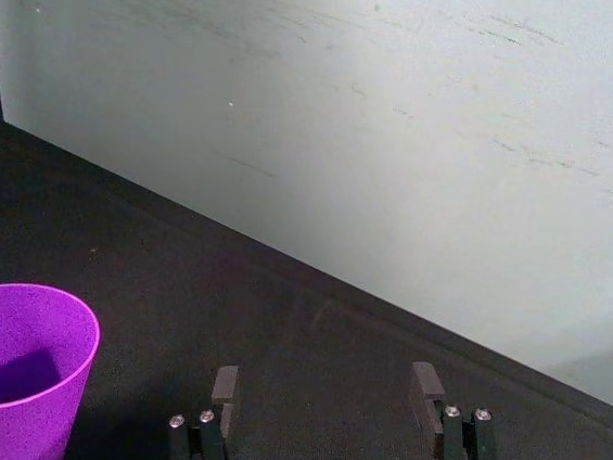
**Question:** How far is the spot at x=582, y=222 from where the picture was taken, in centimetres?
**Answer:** The camera is 62.7 cm from the spot at x=582, y=222.

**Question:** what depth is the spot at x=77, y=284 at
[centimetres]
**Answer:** It's about 31.7 cm away.

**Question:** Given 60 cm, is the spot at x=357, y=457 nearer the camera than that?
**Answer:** yes

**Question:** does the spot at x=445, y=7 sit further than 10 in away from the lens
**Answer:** yes

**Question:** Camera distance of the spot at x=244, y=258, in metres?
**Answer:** Somewhere near 0.404 m.

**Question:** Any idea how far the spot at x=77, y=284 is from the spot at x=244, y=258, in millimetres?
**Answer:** Best guess: 144 mm.

